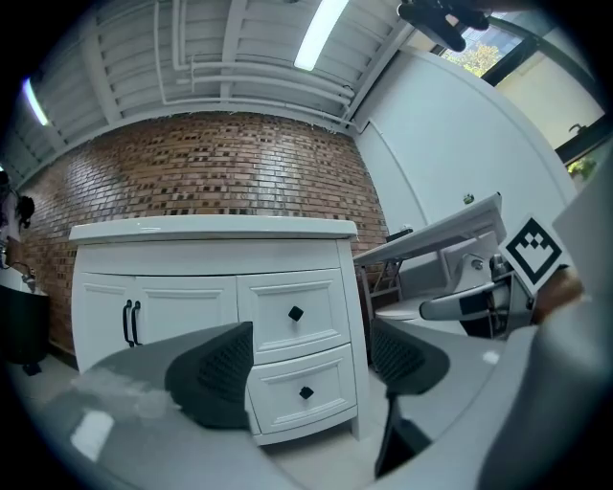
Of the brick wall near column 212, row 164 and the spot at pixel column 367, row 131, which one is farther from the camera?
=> The spot at pixel column 367, row 131, I'd say.
